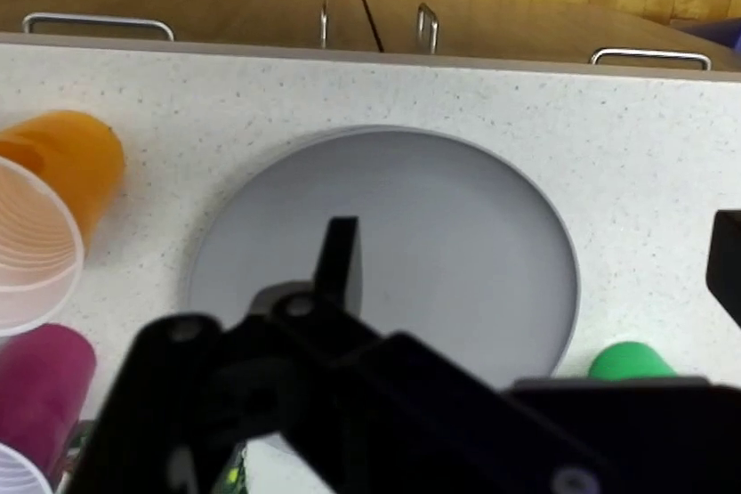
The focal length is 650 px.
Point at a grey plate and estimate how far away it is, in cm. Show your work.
Location: (468, 265)
Edge pixels: (224, 207), (577, 286)
Size in pixels = √((577 − 224)² + (286 − 207)²) = 362 px
Physical size ≈ 24.4 cm
Depth = focal length × physical size / size in pixels = 650 × 24.4 / 362 = 43.8 cm
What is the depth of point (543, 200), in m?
0.428
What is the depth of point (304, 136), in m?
0.402
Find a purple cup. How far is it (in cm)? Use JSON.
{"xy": [41, 372], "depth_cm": 37.8}
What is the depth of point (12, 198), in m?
0.359
